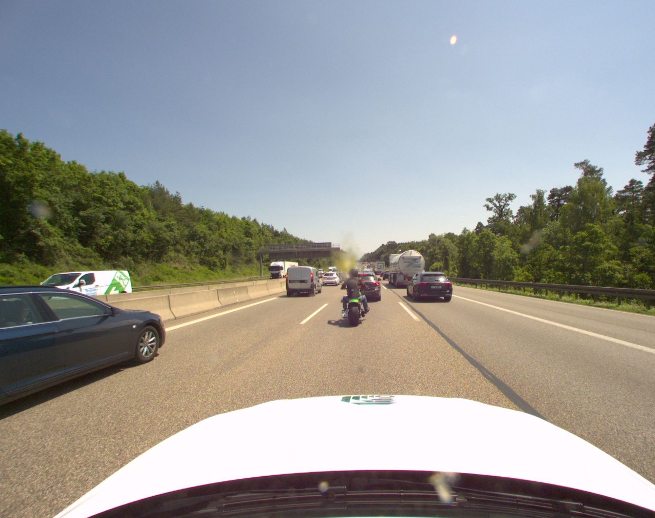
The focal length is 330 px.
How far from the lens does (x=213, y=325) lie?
33.4ft

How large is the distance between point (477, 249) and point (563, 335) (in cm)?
5492

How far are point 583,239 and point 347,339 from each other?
36523mm

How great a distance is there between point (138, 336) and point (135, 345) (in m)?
0.15

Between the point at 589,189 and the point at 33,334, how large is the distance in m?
55.2

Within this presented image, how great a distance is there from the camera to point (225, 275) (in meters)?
75.6

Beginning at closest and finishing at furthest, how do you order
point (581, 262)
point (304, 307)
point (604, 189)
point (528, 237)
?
point (304, 307)
point (581, 262)
point (604, 189)
point (528, 237)

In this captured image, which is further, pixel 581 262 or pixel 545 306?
pixel 581 262

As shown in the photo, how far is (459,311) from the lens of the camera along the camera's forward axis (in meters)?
11.6

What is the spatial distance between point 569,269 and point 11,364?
41.9 m

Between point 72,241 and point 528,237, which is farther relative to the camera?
point 528,237

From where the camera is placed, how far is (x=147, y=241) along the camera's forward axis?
52781 millimetres

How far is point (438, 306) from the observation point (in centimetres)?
1336

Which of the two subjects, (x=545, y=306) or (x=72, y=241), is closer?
(x=545, y=306)

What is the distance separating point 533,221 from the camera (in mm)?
52075

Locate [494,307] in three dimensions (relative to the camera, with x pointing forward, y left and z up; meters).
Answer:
(12.33, -6.67, -1.91)

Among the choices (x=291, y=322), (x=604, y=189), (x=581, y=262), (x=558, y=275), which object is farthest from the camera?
(x=604, y=189)

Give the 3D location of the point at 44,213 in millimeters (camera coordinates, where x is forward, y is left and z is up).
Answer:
(40619, 31064, 4844)

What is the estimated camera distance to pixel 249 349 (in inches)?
266

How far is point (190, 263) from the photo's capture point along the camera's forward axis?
71.1m

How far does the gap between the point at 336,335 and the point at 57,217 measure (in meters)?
46.2

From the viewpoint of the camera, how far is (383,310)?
12561 mm

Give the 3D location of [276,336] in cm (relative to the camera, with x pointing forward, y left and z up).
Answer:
(804, 118, -185)
